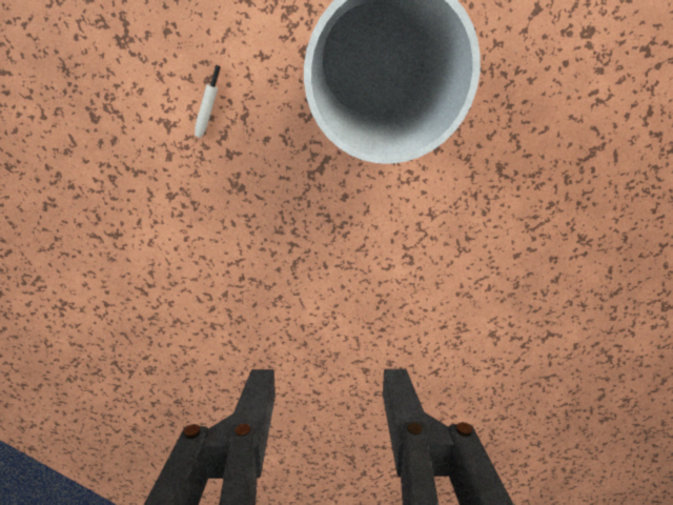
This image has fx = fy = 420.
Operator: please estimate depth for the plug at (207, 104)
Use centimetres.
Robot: 28.2 centimetres.
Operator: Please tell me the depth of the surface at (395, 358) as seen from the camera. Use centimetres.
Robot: 39.2 centimetres.
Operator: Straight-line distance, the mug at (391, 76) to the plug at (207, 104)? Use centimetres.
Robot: 12.4 centimetres.
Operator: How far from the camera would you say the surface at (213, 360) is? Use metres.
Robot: 0.396 metres.
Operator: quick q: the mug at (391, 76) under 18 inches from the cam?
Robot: Yes.
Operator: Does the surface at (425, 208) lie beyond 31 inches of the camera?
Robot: No.
